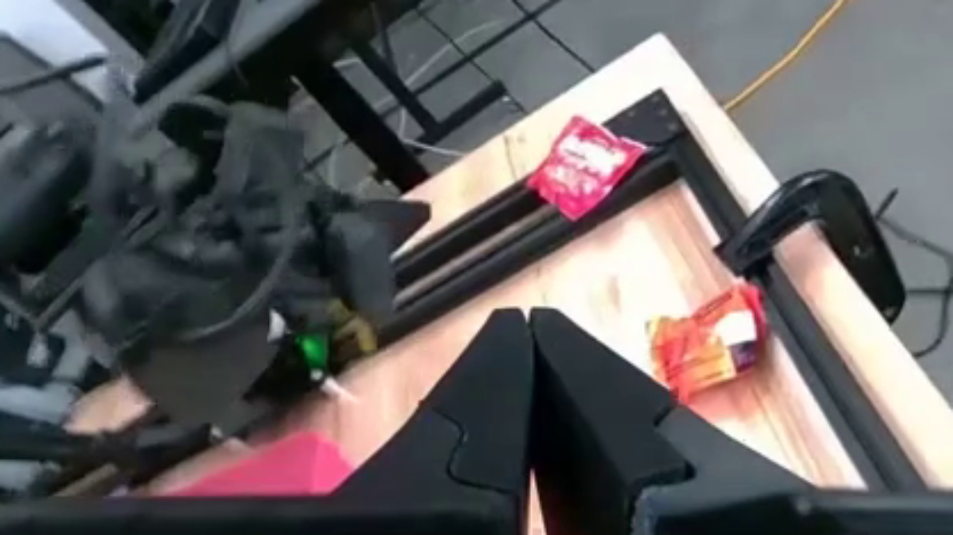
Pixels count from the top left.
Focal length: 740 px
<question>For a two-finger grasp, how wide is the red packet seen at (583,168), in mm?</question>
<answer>67 millimetres</answer>
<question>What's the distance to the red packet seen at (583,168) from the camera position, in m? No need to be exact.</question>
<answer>0.54 metres</answer>
